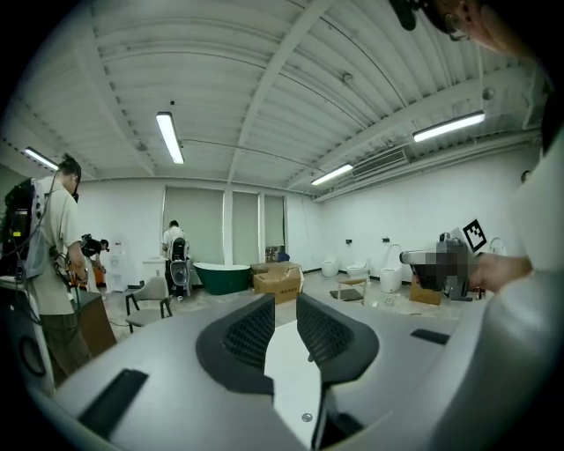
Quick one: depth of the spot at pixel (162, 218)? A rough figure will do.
about 268 centimeters
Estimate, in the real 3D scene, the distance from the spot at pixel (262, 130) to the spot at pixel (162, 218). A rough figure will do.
about 309 centimeters
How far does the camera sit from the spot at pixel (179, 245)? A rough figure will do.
about 208 centimeters
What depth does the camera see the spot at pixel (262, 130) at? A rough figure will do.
about 191 centimeters
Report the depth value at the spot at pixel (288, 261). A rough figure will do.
about 384 centimeters
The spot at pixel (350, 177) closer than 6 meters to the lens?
yes
